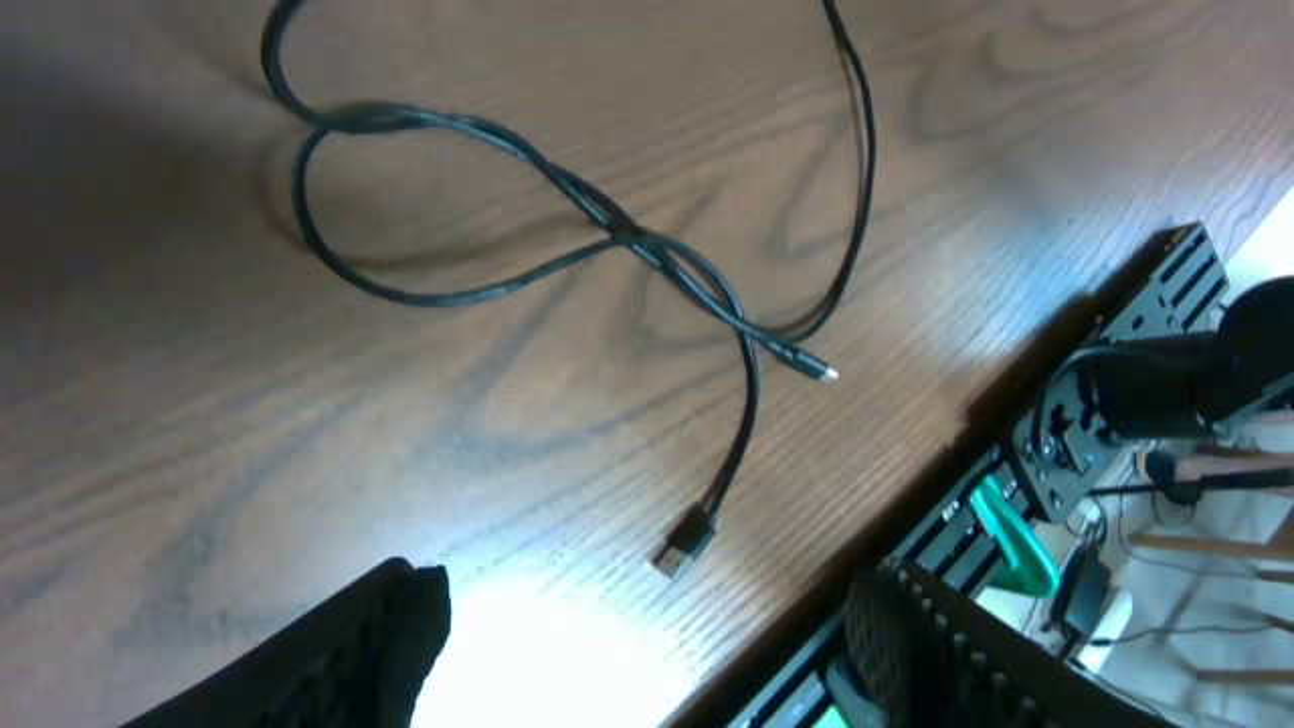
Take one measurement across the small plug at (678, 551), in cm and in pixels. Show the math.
Physical size: about 3.5 cm
Opposite edges: (662, 573), (707, 513)
Apparent size = sqrt((707 - 662)^2 + (573 - 513)^2) = 75 px
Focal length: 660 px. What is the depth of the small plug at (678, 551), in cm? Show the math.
Distance from the camera = focal length * physical size / apparent size = 660 * 3.5 / 75 = 30.8 cm
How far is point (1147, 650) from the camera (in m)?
1.795
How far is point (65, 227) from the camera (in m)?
0.223
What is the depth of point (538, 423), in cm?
28.7
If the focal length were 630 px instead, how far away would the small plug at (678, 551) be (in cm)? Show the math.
Distance from the camera = focal length * physical size / apparent size = 630 * 3.5 / 75 = 29.4 cm
